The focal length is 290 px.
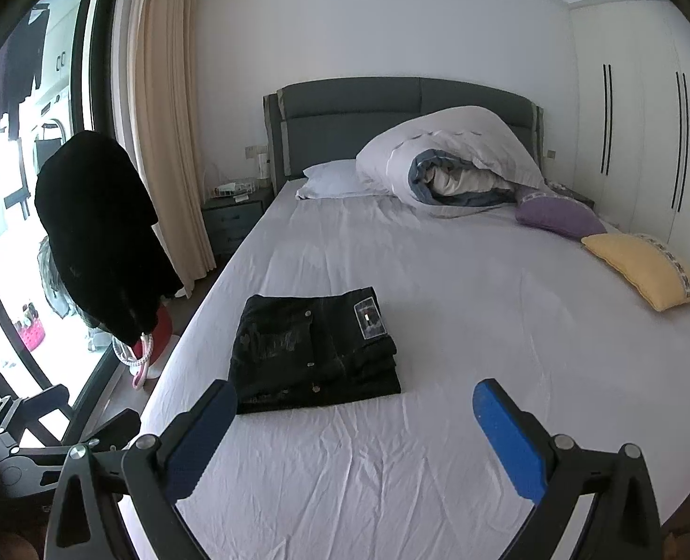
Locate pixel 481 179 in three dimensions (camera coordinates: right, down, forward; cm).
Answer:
(53.3, -40.3, 101.4)

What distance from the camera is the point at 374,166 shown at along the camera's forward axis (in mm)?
1127

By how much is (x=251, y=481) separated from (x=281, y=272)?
0.519 m

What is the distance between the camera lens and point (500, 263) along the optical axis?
68.0cm

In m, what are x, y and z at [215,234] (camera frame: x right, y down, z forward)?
(-0.827, -0.295, 1.721)

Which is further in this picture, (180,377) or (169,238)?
(169,238)

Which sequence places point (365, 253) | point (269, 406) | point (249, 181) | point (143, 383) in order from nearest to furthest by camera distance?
point (269, 406) → point (365, 253) → point (143, 383) → point (249, 181)

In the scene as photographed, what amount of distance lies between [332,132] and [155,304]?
1387 millimetres

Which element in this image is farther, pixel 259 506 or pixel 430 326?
pixel 430 326

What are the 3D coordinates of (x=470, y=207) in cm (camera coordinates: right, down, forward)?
(47.3, -27.9, 101.2)

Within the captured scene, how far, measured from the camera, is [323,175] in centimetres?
144.7

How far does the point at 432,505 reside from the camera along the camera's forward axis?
23.7cm

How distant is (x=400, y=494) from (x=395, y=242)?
0.679 m

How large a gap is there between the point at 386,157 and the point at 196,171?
4.319 ft

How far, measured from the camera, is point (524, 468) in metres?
0.065

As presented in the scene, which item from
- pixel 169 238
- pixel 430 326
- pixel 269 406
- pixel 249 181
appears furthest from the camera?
pixel 249 181

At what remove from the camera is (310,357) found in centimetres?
42.5

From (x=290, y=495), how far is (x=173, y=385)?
11.31 inches

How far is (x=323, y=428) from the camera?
34.5cm

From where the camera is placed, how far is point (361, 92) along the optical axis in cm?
154.4

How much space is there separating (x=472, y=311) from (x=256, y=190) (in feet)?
5.314

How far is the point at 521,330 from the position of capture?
0.463m

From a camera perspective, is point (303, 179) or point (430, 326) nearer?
point (430, 326)
